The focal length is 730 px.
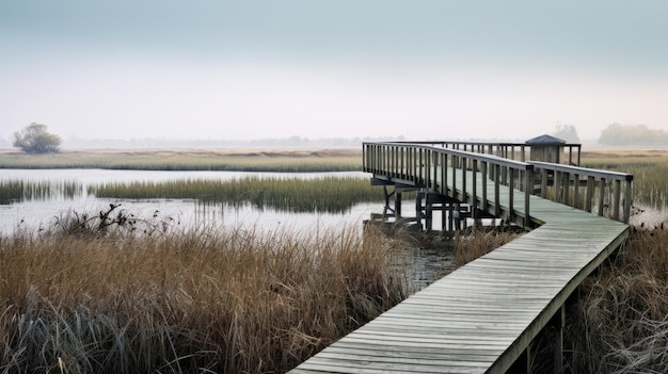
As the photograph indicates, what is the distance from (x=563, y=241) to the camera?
28.2 feet

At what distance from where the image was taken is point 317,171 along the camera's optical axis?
42.3 metres

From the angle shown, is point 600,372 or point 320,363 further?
point 600,372

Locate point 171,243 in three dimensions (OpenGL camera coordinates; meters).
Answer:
(-2.04, -0.71, -9.18)

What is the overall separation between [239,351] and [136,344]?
0.82 metres

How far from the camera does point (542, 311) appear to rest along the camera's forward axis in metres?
5.25

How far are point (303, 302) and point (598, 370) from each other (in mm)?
2488

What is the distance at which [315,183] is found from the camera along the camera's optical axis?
25.2 metres

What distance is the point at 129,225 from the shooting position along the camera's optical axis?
42.2ft

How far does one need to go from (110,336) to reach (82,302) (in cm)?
60

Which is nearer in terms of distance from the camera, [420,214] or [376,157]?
[420,214]

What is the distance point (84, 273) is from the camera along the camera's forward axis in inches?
259

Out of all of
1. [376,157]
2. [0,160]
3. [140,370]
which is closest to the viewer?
[140,370]

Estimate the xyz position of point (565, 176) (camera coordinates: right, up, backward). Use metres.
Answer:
(3.97, 0.18, -12.58)

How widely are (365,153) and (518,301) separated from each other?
1855 centimetres

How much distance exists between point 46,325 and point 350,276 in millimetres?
2902

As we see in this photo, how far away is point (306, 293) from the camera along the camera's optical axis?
20.7 feet

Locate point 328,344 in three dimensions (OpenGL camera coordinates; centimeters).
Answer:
(-5, -123, -570)

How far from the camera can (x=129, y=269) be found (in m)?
6.91

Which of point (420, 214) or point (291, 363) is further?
point (420, 214)

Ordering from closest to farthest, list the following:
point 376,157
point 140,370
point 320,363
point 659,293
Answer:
point 320,363 < point 140,370 < point 659,293 < point 376,157

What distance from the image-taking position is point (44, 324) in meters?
5.40

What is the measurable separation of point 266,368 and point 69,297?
6.11 feet
